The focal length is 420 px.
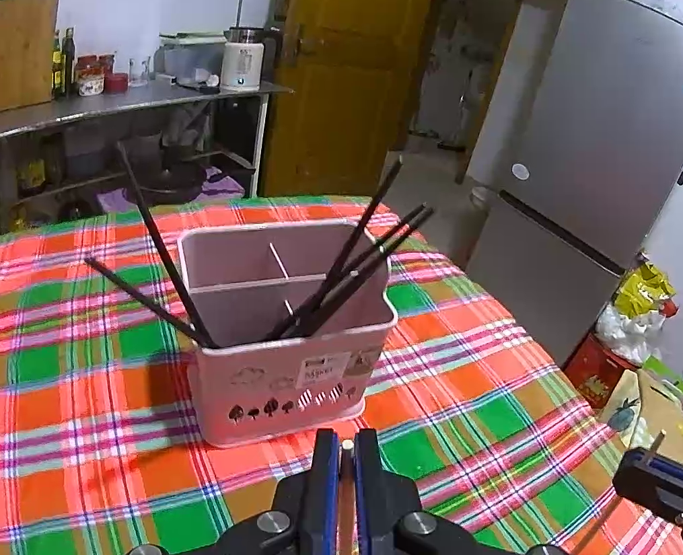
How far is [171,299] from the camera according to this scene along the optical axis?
16.04 inches

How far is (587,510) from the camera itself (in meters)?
0.293

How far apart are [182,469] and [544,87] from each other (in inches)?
50.90

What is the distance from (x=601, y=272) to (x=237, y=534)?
1.279 m

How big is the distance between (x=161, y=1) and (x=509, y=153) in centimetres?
250.7

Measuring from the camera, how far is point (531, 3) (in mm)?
2265

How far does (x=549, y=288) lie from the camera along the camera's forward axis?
3.943 ft

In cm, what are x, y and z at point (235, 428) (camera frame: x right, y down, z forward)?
(-8.4, 11.6, 29.9)

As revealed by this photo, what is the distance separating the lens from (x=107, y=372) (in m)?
0.321

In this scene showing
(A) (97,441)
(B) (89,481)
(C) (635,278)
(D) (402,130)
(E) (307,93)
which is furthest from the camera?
(D) (402,130)

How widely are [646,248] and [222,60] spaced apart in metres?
1.685

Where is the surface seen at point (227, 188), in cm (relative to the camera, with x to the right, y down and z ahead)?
(-44.2, -35.3, 154.7)

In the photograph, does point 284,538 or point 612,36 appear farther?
point 612,36

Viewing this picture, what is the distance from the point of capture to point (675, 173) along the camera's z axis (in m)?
0.840

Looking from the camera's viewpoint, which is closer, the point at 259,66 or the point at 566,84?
the point at 566,84

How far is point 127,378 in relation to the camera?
0.324 meters

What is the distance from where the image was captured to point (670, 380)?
99.7 cm
